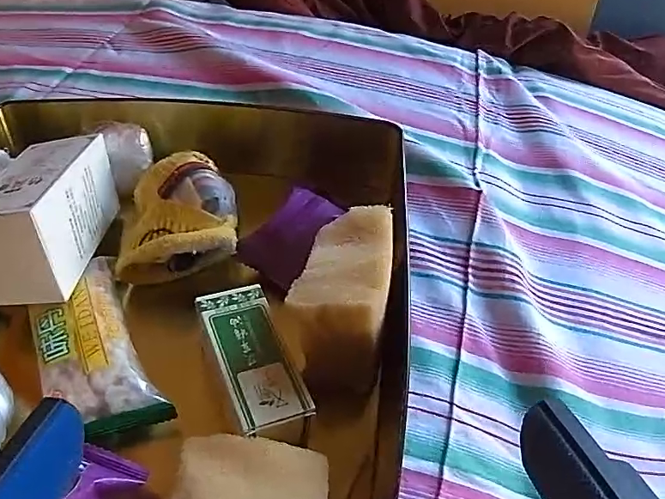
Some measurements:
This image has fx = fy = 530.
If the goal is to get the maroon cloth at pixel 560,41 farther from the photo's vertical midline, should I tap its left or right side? left
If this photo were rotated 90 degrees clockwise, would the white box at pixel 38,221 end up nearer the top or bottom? top
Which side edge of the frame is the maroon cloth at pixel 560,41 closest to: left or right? right
